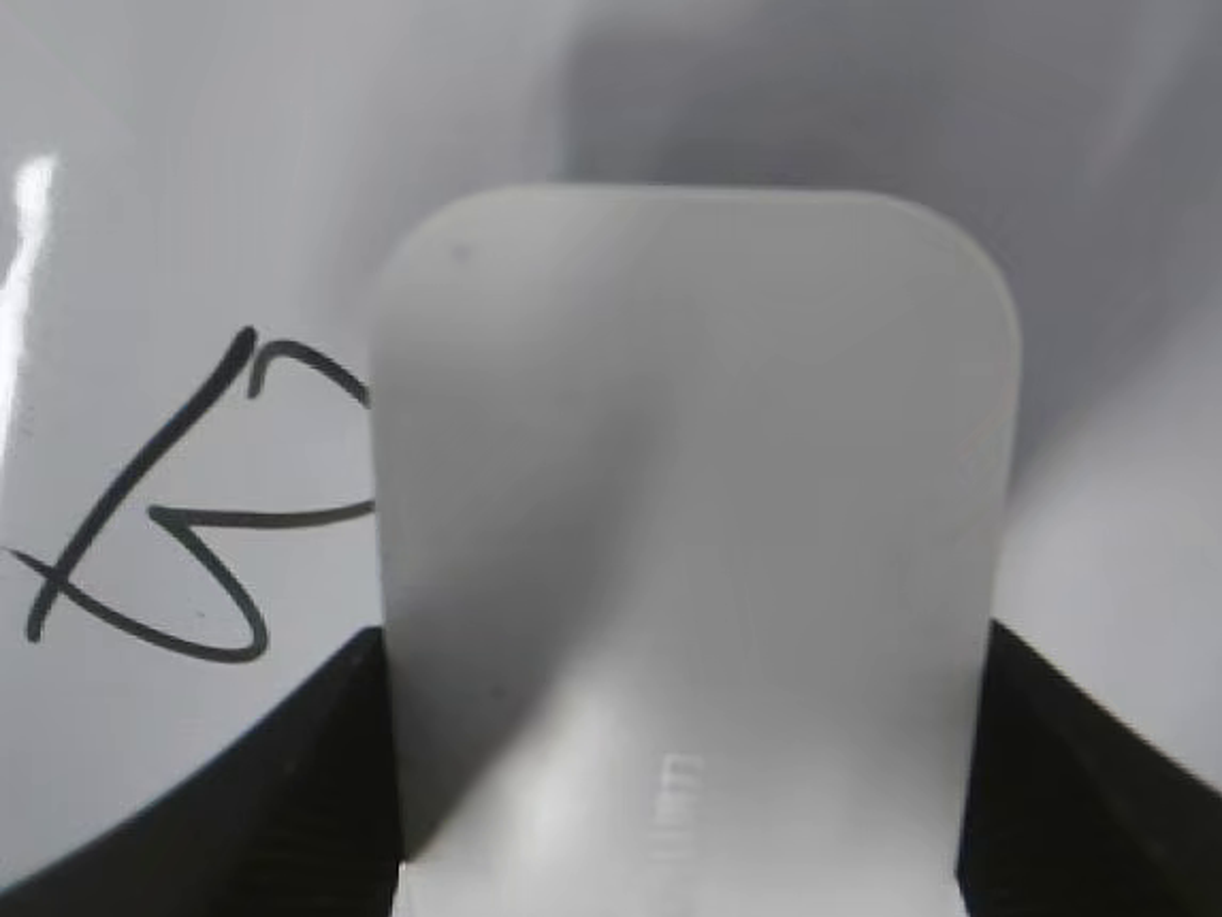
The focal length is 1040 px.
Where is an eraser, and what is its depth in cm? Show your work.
Pixel: (694, 512)
Edges: (384, 604), (988, 604)
Size in pixels = 988 - 384 = 604 px
Physical size: about 6.1 cm
Distance from the camera = focal length * physical size / size in pixels = 1040 * 6.1 / 604 = 10.5 cm
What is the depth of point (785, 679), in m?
0.107
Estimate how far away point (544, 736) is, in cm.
10.9
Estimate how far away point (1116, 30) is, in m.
0.146
